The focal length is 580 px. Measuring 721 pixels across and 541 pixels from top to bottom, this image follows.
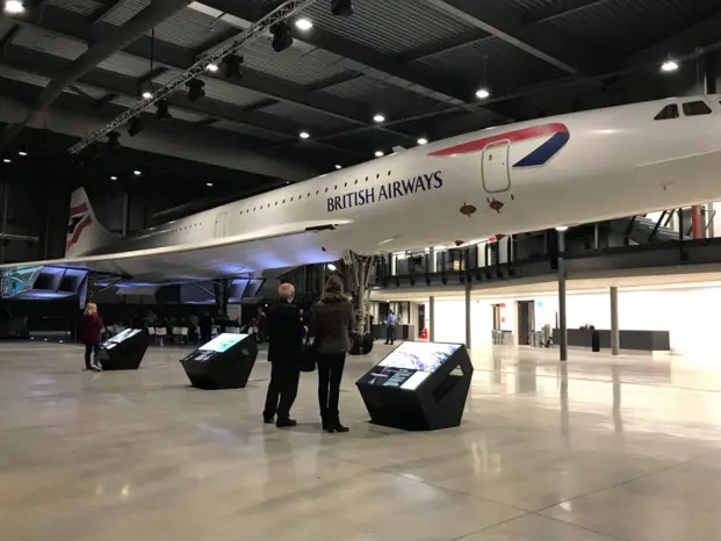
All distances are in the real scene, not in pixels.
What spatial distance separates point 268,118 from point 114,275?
8704 mm

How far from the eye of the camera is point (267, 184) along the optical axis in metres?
26.7

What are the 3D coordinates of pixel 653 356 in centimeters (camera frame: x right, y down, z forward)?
(927, 274, 1834)

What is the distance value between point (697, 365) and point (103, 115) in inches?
756

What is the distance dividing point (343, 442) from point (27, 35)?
14.2 meters

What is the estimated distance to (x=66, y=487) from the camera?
391cm

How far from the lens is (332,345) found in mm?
5822

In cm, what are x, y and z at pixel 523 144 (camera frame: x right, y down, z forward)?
(258, -200, 921)

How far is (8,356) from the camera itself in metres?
15.5

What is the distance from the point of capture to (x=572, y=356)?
1811 centimetres

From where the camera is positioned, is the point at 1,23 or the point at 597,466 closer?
the point at 597,466

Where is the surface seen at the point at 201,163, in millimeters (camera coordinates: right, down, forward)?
(-5802, -3917, 21202)

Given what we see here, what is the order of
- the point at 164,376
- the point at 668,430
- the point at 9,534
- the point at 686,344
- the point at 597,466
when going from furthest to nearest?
the point at 686,344 → the point at 164,376 → the point at 668,430 → the point at 597,466 → the point at 9,534

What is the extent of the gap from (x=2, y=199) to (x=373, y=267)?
81.8 feet

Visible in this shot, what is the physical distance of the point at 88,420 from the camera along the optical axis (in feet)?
20.8

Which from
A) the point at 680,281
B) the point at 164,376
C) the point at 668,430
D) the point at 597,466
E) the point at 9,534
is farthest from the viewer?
the point at 680,281

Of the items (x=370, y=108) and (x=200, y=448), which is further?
(x=370, y=108)

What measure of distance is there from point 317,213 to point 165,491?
31.3 feet

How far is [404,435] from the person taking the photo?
566 cm

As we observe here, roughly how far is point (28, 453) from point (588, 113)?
330 inches

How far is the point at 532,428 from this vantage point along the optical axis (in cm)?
605

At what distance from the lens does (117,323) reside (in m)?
28.3
